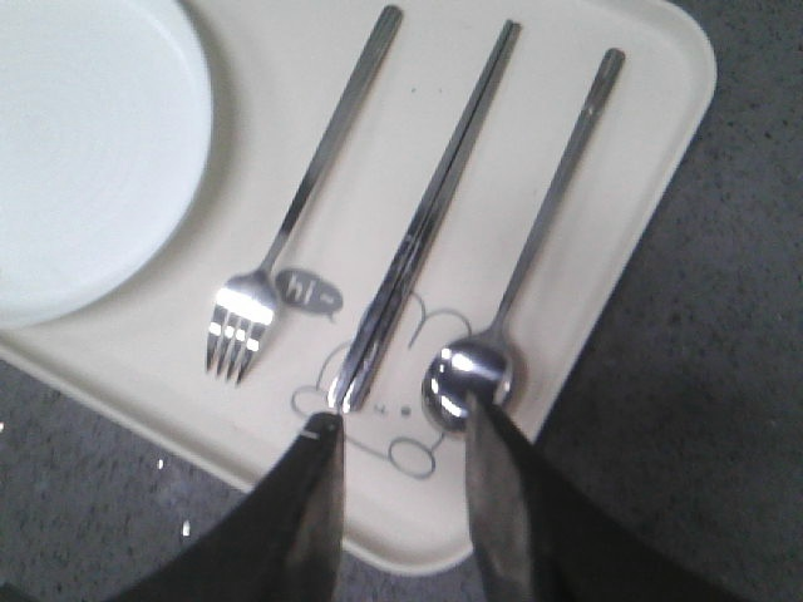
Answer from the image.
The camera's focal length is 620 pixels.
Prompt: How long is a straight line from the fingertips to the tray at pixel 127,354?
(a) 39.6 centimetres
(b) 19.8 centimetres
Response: b

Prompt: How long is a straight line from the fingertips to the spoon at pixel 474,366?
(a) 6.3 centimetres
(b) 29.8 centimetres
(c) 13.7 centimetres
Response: c

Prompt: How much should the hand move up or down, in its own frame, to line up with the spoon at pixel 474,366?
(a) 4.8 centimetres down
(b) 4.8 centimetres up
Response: a

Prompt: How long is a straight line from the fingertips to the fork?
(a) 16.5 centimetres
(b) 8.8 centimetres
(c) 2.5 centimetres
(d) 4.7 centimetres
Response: a

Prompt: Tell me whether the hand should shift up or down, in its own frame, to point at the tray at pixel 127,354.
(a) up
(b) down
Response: b

